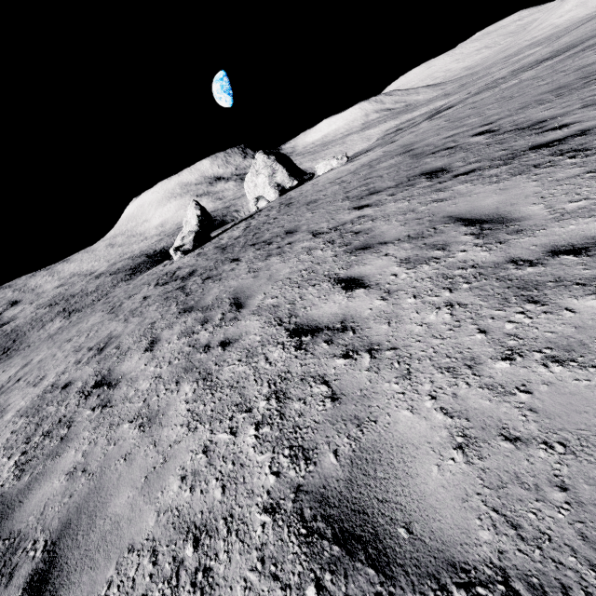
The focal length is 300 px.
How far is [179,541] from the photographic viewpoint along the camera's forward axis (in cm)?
212

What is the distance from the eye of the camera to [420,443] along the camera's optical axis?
1927mm

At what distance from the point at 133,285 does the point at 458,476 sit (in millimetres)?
19845

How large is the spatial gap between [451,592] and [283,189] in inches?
1403

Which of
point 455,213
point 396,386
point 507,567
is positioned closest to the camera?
point 507,567

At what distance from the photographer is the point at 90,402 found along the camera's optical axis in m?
4.81

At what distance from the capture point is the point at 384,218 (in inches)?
237

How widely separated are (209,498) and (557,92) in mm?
12880

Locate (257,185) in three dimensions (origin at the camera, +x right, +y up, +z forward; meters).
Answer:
(-4.76, 13.19, 35.03)

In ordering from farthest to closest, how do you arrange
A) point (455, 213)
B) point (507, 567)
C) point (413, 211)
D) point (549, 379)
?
1. point (413, 211)
2. point (455, 213)
3. point (549, 379)
4. point (507, 567)

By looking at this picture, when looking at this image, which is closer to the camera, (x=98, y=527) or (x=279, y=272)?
(x=98, y=527)

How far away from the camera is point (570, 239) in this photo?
292cm

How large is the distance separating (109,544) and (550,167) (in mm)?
7004

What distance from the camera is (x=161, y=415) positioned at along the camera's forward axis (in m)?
3.57

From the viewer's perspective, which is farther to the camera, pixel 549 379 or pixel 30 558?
pixel 30 558

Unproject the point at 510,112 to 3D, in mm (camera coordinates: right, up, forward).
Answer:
(6711, 5859, 9398)

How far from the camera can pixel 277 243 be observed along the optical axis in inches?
336

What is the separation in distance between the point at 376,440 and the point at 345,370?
2.59 feet

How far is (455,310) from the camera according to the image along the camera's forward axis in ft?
9.20

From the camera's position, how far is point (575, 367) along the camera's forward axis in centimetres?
189

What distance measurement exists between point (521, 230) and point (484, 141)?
6.03 meters

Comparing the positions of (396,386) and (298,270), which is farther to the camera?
(298,270)

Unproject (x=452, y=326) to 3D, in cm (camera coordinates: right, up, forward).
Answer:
(137, -25, 266)
